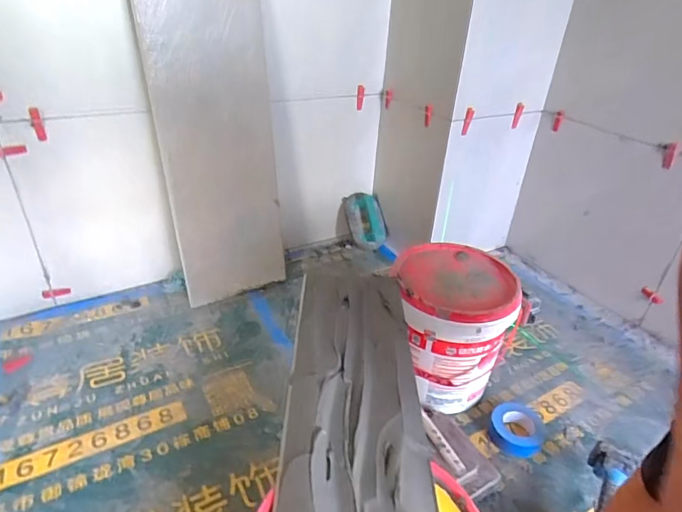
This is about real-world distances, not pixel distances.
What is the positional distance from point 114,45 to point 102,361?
79.9 cm

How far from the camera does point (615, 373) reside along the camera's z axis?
4.326 ft

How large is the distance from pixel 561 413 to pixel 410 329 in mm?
513

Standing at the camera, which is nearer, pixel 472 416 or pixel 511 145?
pixel 472 416

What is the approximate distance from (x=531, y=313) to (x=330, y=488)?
106.9cm

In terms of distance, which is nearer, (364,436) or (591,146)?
(364,436)

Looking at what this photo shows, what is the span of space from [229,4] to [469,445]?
49.30 inches

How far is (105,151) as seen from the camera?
4.081ft

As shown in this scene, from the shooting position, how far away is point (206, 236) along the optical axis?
145.9cm

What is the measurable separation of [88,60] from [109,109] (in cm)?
12.3

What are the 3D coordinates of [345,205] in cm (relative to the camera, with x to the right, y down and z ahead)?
(2.1, -19.5, 175.8)

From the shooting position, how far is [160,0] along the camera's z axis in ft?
3.509

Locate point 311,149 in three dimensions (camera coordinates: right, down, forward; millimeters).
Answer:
(-104, -387, 1652)

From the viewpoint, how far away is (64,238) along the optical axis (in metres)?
1.325

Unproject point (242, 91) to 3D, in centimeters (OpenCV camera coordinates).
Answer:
(-29.1, -48.8, 136.0)

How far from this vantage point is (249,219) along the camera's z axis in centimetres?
155.4

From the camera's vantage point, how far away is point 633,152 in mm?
1440

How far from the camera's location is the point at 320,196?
5.762 ft

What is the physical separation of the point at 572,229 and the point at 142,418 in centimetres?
151.4

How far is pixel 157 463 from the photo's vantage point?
1.012 metres

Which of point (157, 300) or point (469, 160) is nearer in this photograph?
point (157, 300)

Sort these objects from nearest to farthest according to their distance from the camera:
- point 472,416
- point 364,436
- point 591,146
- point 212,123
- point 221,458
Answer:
point 364,436, point 221,458, point 472,416, point 212,123, point 591,146

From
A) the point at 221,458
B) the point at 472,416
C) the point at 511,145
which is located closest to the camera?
the point at 221,458
